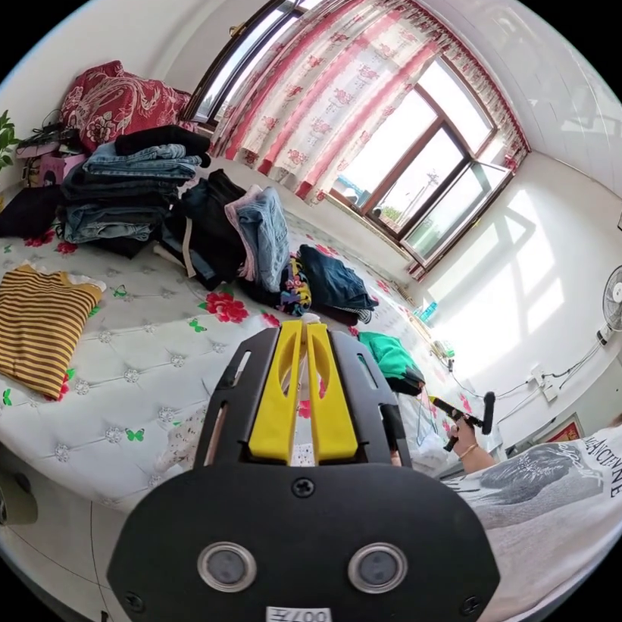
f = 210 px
measured distance the surface at (x=251, y=176) to the surface at (x=363, y=396) = 2.14 m
depth to the surface at (x=251, y=176) = 1.70 m
direct distance the surface at (x=422, y=344)–the surface at (x=304, y=133) = 2.23 m
the surface at (x=422, y=344) range from camera = 1.82 m
